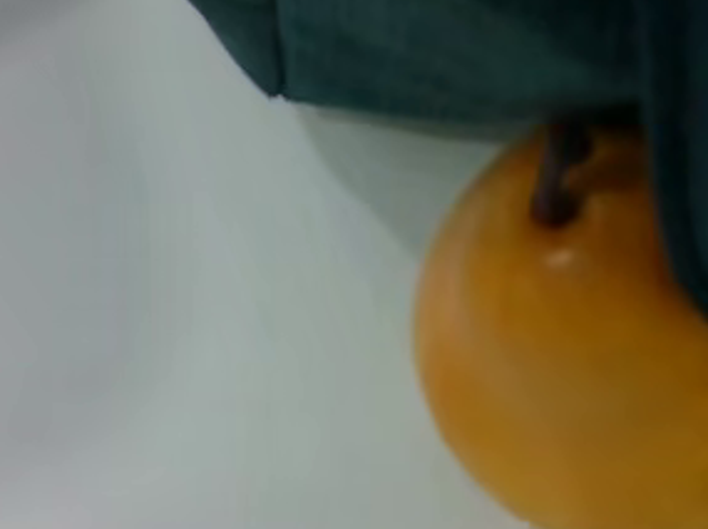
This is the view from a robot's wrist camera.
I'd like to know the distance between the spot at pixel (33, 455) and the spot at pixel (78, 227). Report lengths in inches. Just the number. 1.8
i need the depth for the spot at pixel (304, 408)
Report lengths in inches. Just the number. 11.3
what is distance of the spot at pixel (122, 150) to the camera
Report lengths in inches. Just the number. 12.4
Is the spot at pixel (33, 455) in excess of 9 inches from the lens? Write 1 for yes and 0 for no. 1
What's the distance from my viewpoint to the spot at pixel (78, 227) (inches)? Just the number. 12.4
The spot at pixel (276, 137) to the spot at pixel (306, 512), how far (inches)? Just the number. 2.9
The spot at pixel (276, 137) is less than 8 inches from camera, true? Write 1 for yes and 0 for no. 0
